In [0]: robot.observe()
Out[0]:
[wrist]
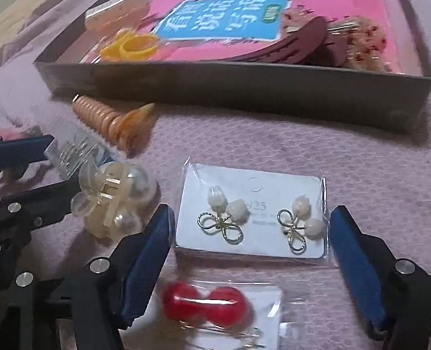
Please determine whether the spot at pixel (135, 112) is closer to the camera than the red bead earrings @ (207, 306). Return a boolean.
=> False
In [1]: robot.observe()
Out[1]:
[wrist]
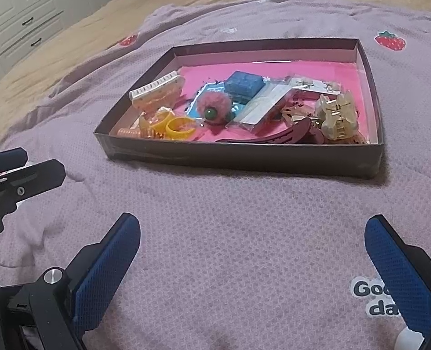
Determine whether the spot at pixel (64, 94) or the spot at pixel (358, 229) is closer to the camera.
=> The spot at pixel (358, 229).
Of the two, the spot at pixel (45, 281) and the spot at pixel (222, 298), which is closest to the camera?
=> The spot at pixel (45, 281).
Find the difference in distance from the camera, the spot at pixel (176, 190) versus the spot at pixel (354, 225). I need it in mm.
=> 74 millimeters.
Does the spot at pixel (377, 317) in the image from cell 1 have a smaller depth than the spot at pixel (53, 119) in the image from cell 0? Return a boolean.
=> True
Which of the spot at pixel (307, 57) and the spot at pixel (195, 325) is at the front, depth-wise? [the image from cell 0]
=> The spot at pixel (195, 325).
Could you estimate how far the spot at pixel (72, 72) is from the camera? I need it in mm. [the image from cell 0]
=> 187 millimeters.
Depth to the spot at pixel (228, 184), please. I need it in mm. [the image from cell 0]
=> 124 millimeters.
